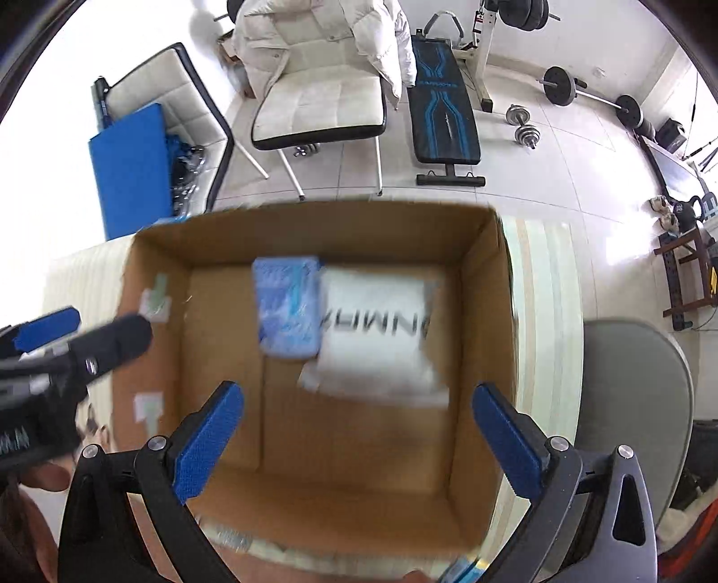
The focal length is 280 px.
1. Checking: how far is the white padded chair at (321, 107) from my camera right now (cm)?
70.7 centimetres
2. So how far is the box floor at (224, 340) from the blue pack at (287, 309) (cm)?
10.0 centimetres
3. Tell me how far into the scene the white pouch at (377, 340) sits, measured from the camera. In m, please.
0.205 metres
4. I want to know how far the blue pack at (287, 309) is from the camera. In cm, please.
24.7 centimetres
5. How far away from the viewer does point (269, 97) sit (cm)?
74.7 centimetres
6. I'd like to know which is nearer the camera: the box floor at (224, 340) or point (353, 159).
the box floor at (224, 340)
